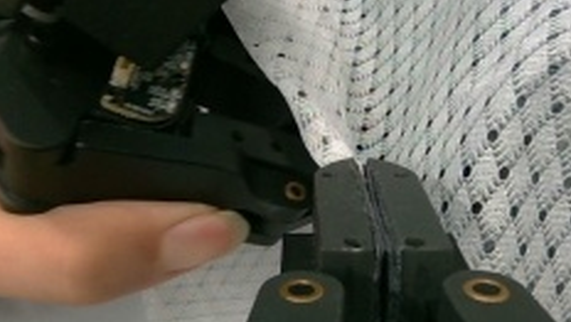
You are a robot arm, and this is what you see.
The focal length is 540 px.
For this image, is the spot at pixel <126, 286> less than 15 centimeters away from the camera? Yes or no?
Yes
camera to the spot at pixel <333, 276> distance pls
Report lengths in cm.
About 9.7 centimeters
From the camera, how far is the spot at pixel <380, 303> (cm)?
About 10.0 centimeters
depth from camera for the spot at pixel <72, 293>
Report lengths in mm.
About 91 millimeters
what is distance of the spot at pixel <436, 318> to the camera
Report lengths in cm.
About 9.4 centimeters
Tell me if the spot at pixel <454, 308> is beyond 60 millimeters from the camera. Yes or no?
Yes
